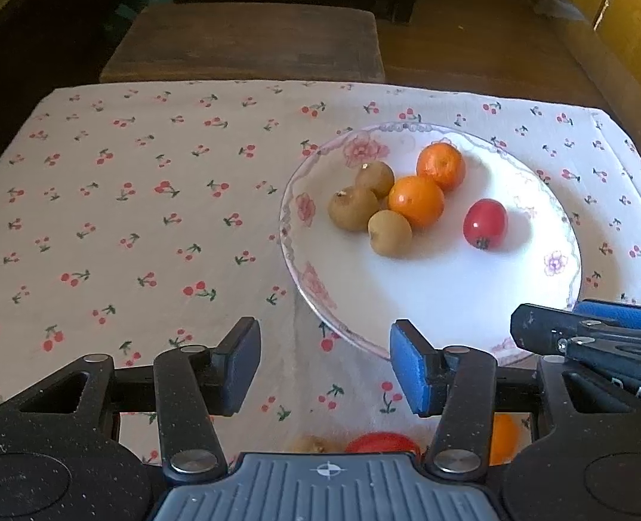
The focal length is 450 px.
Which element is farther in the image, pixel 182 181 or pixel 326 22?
pixel 326 22

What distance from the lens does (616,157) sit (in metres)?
0.35

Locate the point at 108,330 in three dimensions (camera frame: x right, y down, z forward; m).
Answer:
(-0.120, 0.042, 0.232)

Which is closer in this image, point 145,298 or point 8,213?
point 145,298

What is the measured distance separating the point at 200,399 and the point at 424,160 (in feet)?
0.80

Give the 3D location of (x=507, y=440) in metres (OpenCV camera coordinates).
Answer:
(0.092, 0.091, 0.196)

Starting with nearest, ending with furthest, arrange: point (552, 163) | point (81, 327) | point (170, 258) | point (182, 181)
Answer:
1. point (81, 327)
2. point (170, 258)
3. point (182, 181)
4. point (552, 163)

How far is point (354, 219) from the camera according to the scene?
26.6cm

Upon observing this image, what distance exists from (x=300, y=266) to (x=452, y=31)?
94.5cm

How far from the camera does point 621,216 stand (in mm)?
310

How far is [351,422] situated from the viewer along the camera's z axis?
22.0cm

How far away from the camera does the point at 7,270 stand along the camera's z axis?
0.796ft

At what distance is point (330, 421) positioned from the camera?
21.9cm

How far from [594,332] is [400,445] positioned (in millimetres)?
103

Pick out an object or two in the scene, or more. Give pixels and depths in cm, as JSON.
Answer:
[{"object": "cherry-print cloth", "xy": [102, 204], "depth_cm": 28.4}]

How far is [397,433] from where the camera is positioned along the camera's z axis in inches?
8.57

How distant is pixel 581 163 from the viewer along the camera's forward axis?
34.2 cm

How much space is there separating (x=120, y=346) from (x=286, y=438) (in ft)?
0.34
